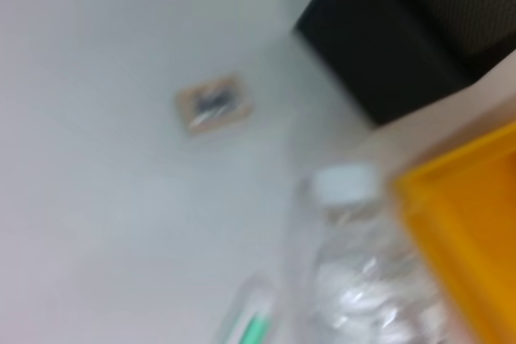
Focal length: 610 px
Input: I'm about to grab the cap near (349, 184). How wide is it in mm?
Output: 21 mm
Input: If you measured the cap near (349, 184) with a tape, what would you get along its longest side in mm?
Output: 38 mm
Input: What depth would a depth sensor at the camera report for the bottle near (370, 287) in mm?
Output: 313 mm
